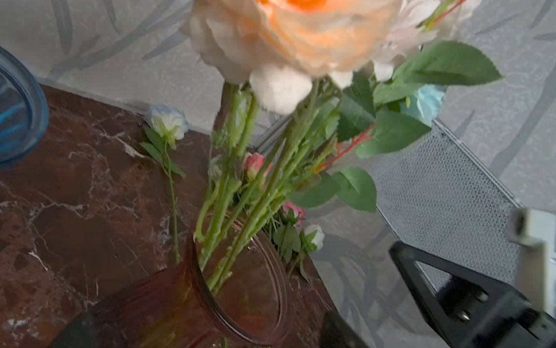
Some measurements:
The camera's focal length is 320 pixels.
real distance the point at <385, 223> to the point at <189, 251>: 64.6 centimeters
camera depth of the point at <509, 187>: 71.4 centimeters
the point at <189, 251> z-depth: 21.0 centimeters
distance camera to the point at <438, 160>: 73.8 centimeters
